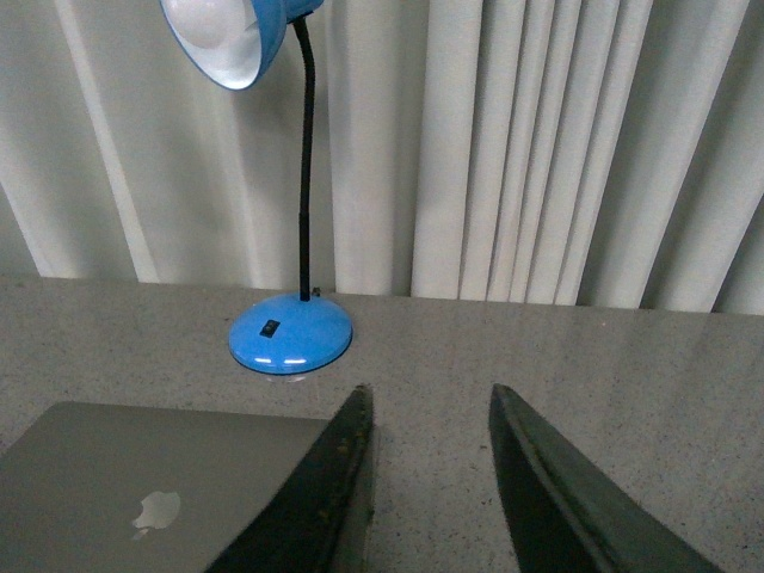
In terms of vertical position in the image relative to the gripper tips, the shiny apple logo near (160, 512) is further down.
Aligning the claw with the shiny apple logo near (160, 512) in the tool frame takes 17.3 centimetres left and 24.6 centimetres down.
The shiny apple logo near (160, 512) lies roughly 33.3 centimetres from the fingertips.
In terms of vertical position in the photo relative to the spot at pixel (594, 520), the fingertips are further up.
